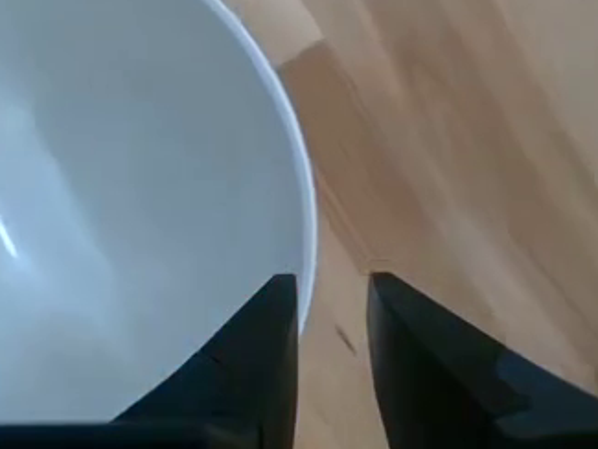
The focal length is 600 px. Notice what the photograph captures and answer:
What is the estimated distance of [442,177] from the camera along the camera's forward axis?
0.207m

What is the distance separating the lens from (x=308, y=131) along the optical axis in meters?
0.213

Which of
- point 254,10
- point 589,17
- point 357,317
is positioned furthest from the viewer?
point 357,317

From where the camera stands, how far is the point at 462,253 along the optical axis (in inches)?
8.36

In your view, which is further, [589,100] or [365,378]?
[365,378]

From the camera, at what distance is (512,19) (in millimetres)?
191

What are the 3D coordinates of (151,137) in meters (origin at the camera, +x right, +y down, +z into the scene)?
(-0.051, -0.030, 0.204)

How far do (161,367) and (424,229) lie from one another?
0.101m

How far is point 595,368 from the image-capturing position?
8.38 inches

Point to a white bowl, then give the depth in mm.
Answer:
(34,214), 212 mm

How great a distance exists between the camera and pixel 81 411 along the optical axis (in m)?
0.186

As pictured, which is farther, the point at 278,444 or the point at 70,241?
the point at 70,241

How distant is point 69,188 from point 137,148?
1.25 inches

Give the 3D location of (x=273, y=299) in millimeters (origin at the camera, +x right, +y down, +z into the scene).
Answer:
(-4, 11, 93)

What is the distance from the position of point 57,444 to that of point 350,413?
213mm

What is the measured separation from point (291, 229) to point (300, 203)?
0.036 feet

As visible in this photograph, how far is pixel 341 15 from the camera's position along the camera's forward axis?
201mm

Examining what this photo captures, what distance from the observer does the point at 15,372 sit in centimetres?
18.4
